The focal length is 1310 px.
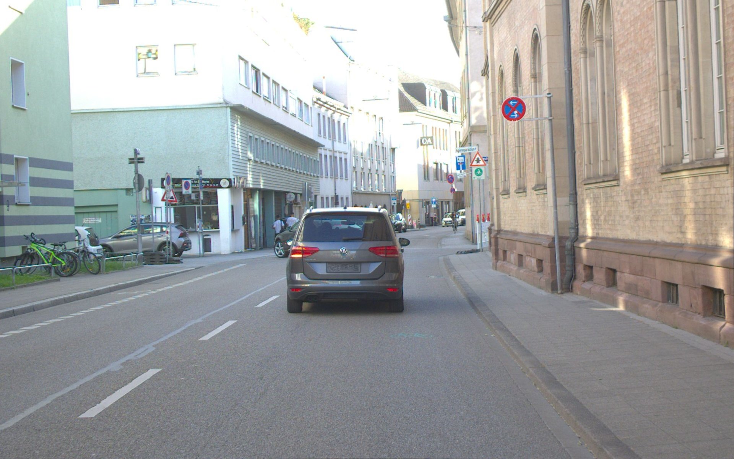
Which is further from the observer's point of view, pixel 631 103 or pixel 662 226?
pixel 631 103

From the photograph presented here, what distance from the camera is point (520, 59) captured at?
27.5 meters

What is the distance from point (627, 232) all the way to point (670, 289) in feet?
9.87

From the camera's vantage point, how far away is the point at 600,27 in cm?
2031

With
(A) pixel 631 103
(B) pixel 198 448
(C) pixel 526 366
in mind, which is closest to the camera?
(B) pixel 198 448

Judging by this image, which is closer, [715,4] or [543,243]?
[715,4]

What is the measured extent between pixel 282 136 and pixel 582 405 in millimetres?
58697

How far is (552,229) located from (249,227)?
3696 cm

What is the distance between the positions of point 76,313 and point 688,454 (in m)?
16.3

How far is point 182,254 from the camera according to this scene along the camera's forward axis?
46.9m

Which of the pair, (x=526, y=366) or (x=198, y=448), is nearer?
(x=198, y=448)

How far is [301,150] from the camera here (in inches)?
3017

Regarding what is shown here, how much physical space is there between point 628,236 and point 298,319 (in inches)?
188

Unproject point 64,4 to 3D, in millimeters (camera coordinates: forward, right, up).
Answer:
(40953, -9382, 6852)

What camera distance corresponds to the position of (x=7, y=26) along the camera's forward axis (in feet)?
116

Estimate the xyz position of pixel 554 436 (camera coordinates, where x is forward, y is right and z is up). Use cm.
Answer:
(872, 127, -140)

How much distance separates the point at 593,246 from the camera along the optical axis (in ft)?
67.3

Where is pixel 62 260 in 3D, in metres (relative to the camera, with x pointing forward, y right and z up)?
(35.93, -8.29, -0.97)

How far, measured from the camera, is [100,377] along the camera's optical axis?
12.2 meters

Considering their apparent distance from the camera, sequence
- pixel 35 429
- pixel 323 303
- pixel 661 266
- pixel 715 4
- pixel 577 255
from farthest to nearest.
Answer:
pixel 577 255, pixel 323 303, pixel 661 266, pixel 715 4, pixel 35 429

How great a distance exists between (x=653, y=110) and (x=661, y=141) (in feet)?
1.85

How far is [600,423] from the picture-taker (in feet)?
29.4

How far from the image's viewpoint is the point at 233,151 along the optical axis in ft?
184
